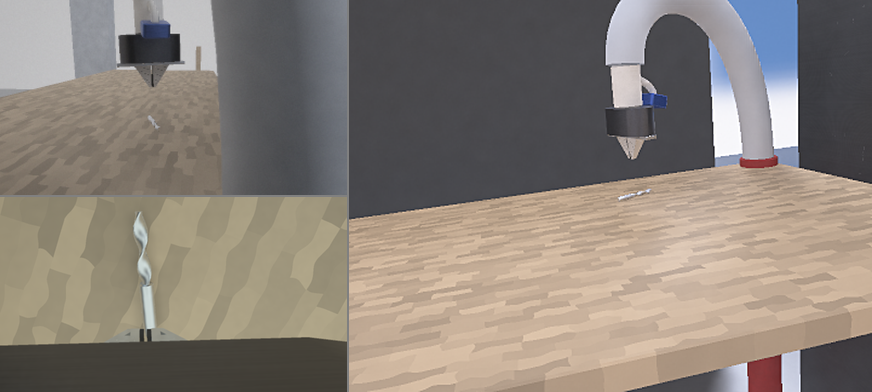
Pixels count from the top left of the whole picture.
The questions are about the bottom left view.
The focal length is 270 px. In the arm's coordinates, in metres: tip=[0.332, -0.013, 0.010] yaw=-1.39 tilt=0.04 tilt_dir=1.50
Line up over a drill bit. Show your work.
Drill bit: pixel (144, 274)
Spot straight below the gripper: (148, 277)
Error right in the picture ~ -0.002 m
Error up in the picture ~ 0.001 m
Picture right, in the arm's axes = (cos(yaw), sin(yaw)) = (cos(-1.39), sin(-1.39)) = (0.180, -0.984)
Picture up, in the arm's axes = (-sin(yaw), cos(yaw)) = (0.984, 0.180)
Move = error right * picture right + error up * picture up = -0.002 * (0.180, -0.984) + 0.001 * (0.984, 0.180) = (0.001, 0.002) m
Goal = tip + move = (0.332, -0.013) + (0.001, 0.002) = (0.333, -0.011) m
Distance to move = sqrt(0.001**2 + 0.002**2) = 0.002 m
Lined up to begin with (within 0.02 m)? 0.002 < 0.02, so yes
